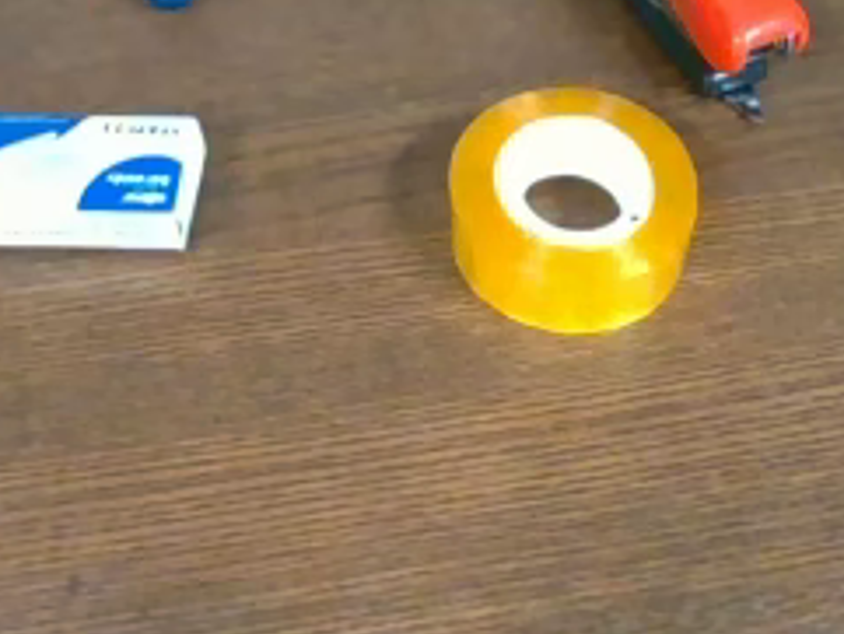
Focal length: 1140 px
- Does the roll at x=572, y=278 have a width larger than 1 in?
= Yes.
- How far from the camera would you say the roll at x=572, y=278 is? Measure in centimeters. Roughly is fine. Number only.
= 24
